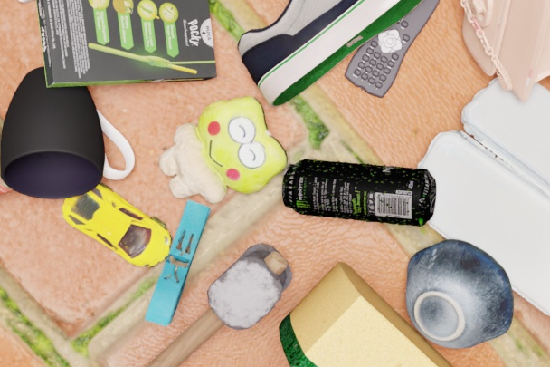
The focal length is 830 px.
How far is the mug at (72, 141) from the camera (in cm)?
74.8
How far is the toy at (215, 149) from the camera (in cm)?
77.3
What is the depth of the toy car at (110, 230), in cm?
77.7
